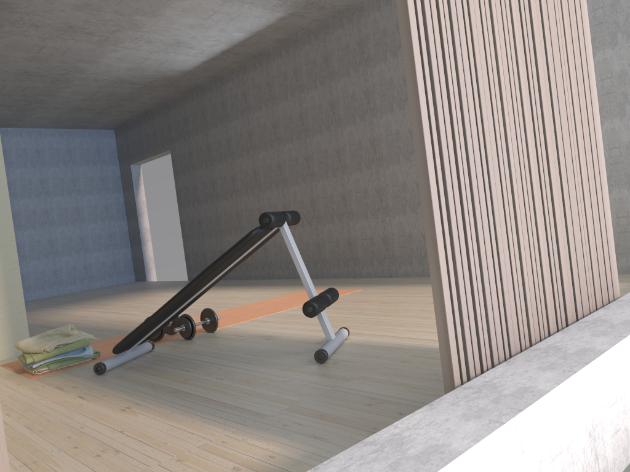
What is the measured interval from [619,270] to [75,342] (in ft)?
12.3

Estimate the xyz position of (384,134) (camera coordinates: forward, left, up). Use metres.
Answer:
(5.40, -0.69, 1.01)

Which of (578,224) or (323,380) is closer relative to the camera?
(578,224)

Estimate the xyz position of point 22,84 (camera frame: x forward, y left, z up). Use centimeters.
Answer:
(660, 354, 183)

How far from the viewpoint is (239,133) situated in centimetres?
714

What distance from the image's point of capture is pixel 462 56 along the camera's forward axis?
1.39m

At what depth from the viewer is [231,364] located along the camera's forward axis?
9.20 ft

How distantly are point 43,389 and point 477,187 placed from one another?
2450 millimetres

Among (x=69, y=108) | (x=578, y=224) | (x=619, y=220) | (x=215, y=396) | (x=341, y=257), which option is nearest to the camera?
(x=578, y=224)

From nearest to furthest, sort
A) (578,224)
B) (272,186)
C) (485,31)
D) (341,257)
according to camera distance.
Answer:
(485,31)
(578,224)
(341,257)
(272,186)

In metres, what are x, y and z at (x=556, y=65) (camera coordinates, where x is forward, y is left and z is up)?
(1.77, -0.78, 0.55)

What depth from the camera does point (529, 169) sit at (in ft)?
5.26

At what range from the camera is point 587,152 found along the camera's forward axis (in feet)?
6.22

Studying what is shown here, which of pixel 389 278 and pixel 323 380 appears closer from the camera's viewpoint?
pixel 323 380

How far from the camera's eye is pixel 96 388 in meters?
2.67

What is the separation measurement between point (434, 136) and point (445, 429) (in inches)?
25.6

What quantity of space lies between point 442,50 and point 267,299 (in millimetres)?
3960

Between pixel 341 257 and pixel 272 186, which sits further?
pixel 272 186

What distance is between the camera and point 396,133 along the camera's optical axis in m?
5.29

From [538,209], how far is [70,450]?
1.73 meters

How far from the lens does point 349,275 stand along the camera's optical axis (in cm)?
597

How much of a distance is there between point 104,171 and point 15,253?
6163 millimetres

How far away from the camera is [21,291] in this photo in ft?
12.7
